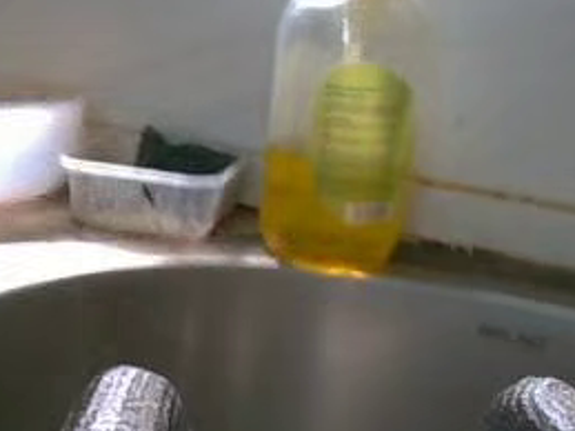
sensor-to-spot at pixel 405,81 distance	40.4cm
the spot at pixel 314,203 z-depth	41.6cm
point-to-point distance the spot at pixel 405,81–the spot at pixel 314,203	6.7cm
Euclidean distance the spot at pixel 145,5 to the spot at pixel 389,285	20.5cm
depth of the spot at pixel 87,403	8.6cm
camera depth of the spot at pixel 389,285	42.2cm
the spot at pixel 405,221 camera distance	47.2cm
